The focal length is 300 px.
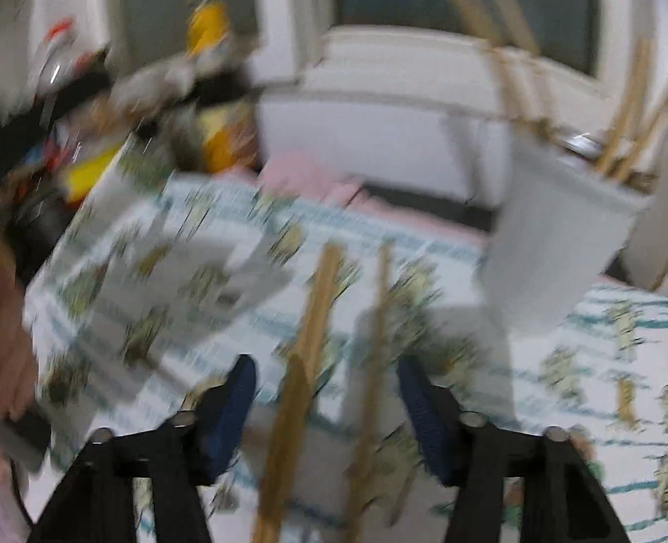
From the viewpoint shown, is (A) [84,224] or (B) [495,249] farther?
(A) [84,224]

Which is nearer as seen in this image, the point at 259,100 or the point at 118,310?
the point at 118,310

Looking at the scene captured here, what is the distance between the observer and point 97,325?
19.3cm

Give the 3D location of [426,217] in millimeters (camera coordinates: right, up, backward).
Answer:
(87, 51, -272)

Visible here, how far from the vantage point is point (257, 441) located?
139 millimetres

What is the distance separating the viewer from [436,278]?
8.58 inches

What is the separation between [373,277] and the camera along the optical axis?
8.72 inches

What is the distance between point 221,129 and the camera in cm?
30.2

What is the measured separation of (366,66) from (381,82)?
1.25 inches

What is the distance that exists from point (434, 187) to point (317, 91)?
175 mm

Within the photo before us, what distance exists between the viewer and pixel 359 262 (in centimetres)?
23.2

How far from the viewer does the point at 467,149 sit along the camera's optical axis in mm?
275

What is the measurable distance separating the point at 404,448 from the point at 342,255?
0.15m

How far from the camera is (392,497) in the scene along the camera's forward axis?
115 millimetres

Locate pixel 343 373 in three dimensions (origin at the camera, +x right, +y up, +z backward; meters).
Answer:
(0.006, -0.059, -0.168)

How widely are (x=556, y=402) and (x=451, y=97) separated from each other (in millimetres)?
288
